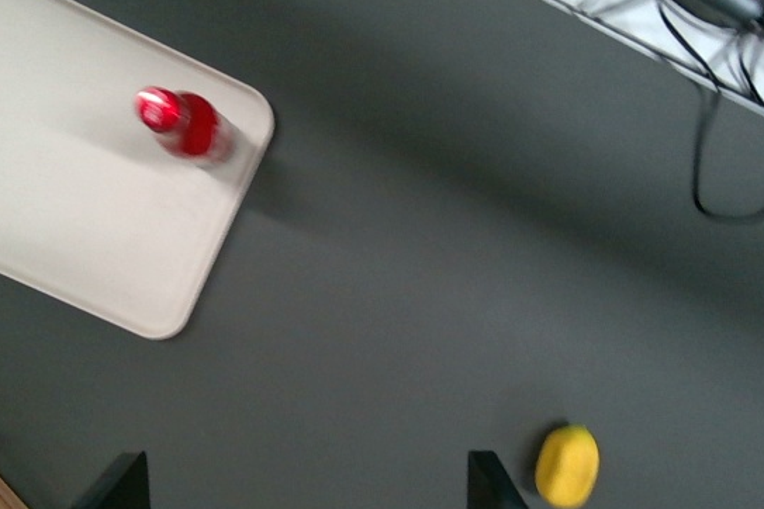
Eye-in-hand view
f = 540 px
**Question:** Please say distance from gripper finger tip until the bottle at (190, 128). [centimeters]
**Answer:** 31.3

